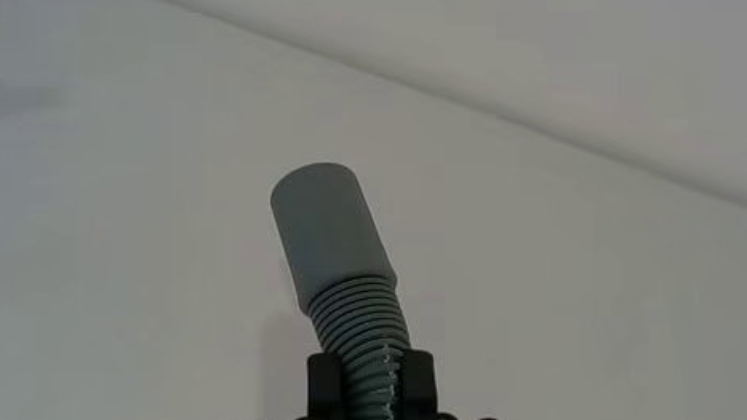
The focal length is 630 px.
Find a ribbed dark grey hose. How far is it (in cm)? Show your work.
Pixel: (347, 283)
Opposite edges: (321, 340), (402, 315)
Span in the image = √((402 - 321)² + (340 - 315)²) = 85 px
True span ≈ 2.3 cm
Depth = focal length × true span / span in the image = 630 × 2.3 / 85 = 17.0 cm
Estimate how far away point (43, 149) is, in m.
0.39
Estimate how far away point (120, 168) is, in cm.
37.9
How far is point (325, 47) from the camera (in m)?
0.43
